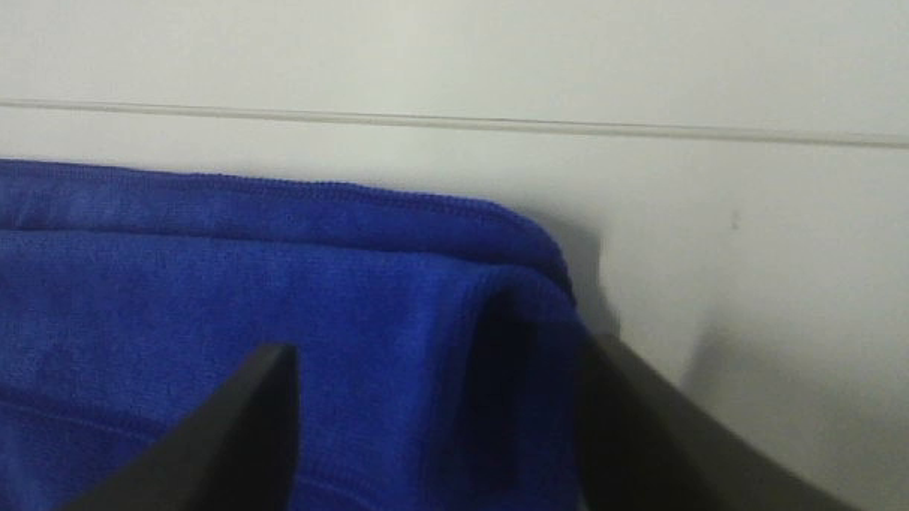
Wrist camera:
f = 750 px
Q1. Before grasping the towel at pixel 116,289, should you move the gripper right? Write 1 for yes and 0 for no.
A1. 0

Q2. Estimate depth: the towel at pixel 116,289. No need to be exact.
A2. About 8 in

